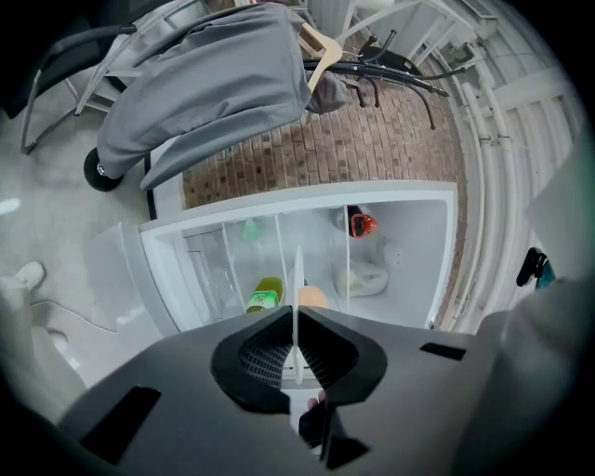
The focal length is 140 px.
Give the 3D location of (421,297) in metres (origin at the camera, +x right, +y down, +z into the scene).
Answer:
(0.386, 0.184, 0.326)

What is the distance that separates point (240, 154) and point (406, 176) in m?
1.03

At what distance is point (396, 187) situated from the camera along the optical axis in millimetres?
225

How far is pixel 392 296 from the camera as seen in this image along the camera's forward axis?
470 mm

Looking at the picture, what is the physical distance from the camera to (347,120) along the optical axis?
2.126 feet

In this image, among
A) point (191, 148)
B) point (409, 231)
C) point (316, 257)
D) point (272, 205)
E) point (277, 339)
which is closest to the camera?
point (277, 339)

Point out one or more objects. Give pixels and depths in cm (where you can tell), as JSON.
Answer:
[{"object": "egg", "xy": [314, 297], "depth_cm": 13.4}, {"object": "plate", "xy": [298, 270]}]

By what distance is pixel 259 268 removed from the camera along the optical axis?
2.352 ft

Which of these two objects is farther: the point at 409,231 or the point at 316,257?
the point at 316,257

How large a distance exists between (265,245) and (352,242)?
0.43 meters

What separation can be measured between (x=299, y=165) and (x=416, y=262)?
0.70m

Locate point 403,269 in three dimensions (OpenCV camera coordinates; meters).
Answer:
(0.372, 0.112, 0.412)

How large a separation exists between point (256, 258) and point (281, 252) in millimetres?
138

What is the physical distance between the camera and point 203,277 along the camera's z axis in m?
0.46

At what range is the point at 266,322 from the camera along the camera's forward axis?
81 millimetres

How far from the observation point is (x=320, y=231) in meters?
0.67

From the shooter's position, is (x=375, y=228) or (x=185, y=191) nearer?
(x=375, y=228)

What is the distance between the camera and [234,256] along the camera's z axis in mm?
706
